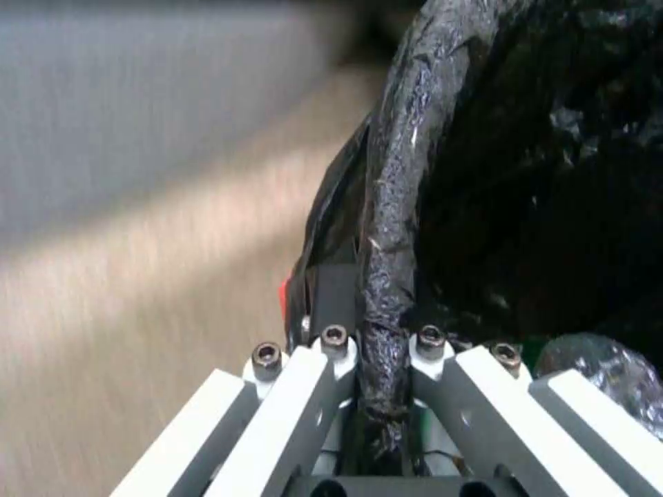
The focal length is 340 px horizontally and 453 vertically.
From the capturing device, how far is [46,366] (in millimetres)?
323

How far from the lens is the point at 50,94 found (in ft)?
1.027

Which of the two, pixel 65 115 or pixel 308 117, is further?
pixel 308 117

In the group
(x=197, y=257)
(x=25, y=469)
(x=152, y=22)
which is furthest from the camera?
(x=197, y=257)

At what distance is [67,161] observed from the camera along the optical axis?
353mm

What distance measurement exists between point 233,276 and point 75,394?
190mm

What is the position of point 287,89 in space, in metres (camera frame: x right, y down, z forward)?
(-0.082, -0.218, 0.606)

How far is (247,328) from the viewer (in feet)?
1.380

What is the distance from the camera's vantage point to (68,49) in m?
0.308

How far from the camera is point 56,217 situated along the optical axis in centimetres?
37.8

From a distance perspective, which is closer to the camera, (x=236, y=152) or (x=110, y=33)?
(x=110, y=33)

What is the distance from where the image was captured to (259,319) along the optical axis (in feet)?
1.422

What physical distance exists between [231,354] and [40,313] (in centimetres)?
19.3

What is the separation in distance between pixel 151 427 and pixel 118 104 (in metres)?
0.257

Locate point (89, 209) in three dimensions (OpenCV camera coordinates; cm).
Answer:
(-29.2, -3.7, 40.1)

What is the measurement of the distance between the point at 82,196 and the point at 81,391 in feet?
0.551

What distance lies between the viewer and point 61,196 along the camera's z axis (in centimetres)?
36.8

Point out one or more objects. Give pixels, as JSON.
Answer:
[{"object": "trash bin", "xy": [394, 195]}]
